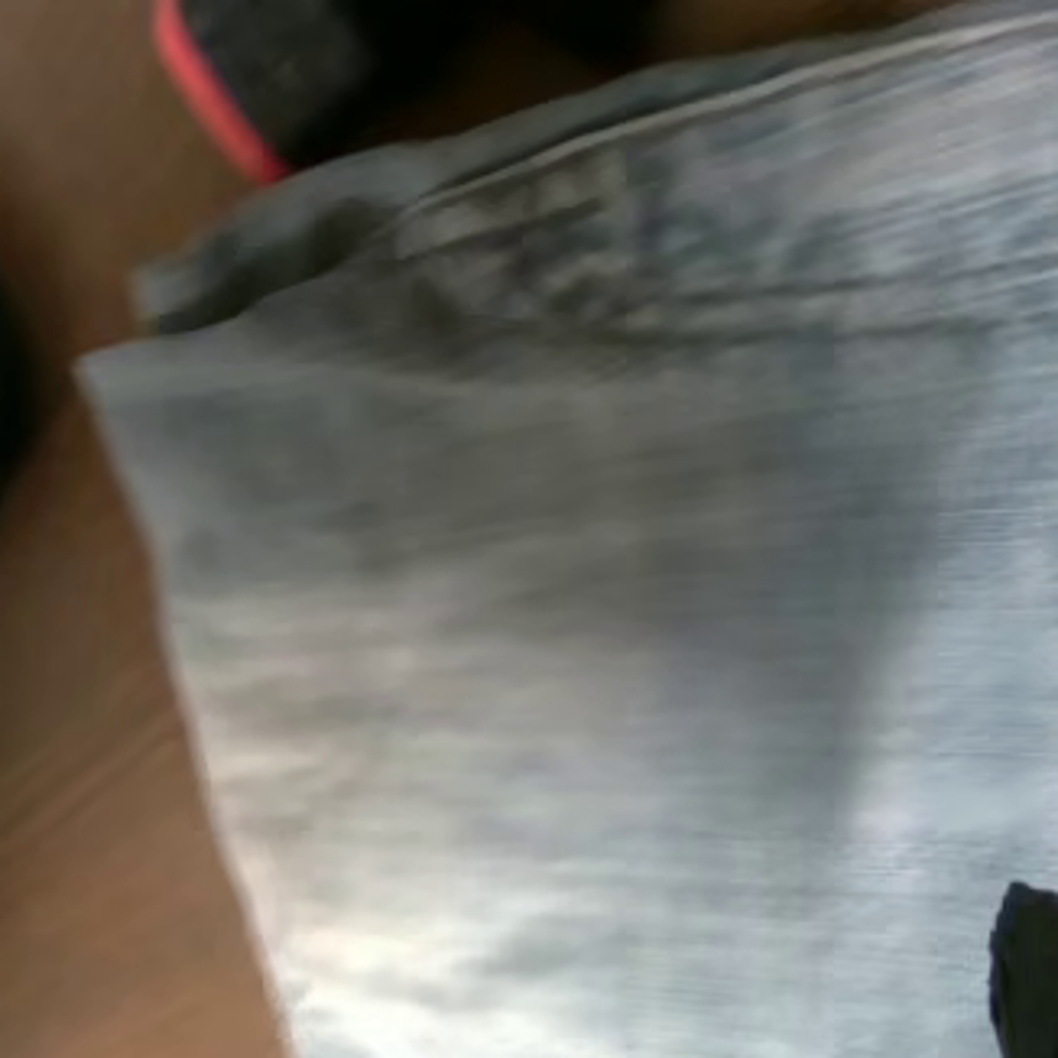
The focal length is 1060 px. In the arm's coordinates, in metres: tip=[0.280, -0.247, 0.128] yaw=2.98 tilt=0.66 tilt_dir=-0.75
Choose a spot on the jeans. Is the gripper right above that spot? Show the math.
Jeans: at (754, 582)
Where the gripper would land: (727, 752)
Error right in the picture ≈ 0.004 m
Error up in the picture ≈ 0.029 m
Picture right, in the arm's axes = (cos(yaw), sin(yaw)) = (cos(2.98), sin(2.98)) = (-0.987, 0.161)
Picture up, in the arm's axes = (-sin(yaw), cos(yaw)) = (-0.161, -0.987)
Move = error right · picture right + error up · picture up = 0.004 · (-0.987, 0.161) + 0.029 · (-0.161, -0.987) = (-0.009, -0.028) m
Target = tip + move = (0.280, -0.247) + (-0.009, -0.028) = (0.271, -0.275) m
Distance to move = √((-0.009)² + (-0.028)²) = 0.029 m
Lined up (within 0.02 m)? 0.029 ≥ 0.02, so no
